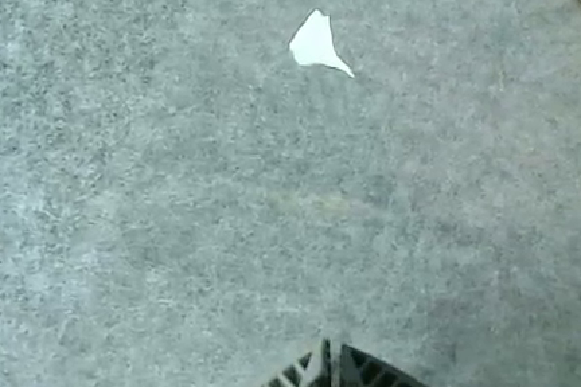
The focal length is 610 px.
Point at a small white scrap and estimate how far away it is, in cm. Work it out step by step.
Position in the image: (312, 46)
Edge pixels: (296, 59), (333, 44)
Size in the image = √((333 - 296)² + (59 - 44)²) = 40 px
Actual size ≈ 1.3 cm
Depth = focal length × actual size / size in the image = 610 × 1.3 / 40 = 19.8 cm
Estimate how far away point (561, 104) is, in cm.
19.0
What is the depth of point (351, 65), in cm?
19.7
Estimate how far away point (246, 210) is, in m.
0.19
